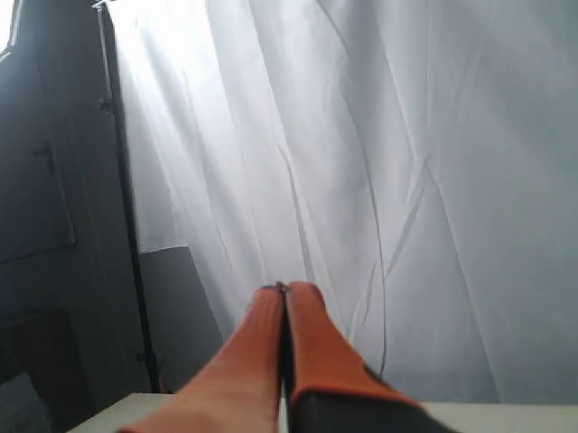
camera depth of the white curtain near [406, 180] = 31.4 inches
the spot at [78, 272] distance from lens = 67.9 inches
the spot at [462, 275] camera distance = 30.5 inches
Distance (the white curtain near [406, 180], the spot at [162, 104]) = 24.7 inches
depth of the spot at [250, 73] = 36.4 inches
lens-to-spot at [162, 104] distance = 42.8 inches
